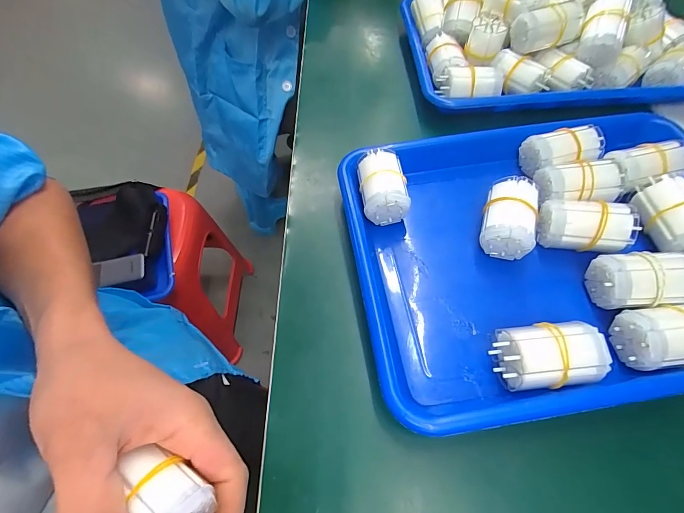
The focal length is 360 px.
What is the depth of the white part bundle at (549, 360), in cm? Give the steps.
Edge pixels: (493, 369), (610, 351)
True size ~ 7.7 cm
Apparent size = sqrt((610 - 493)**2 + (369 - 351)**2) = 118 px
Distance = focal length * true size / apparent size = 360 * 7.7 / 118 = 23.5 cm
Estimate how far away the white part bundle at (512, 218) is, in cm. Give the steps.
Edge pixels: (509, 177), (509, 260)
True size ~ 6.8 cm
Apparent size = 260 - 177 = 83 px
Distance = focal length * true size / apparent size = 360 * 6.8 / 83 = 29.5 cm
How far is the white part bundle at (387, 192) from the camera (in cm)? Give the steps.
Edge pixels: (375, 149), (390, 224)
True size ~ 6.8 cm
Apparent size = sqrt((390 - 375)**2 + (224 - 149)**2) = 76 px
Distance = focal length * true size / apparent size = 360 * 6.8 / 76 = 32.2 cm
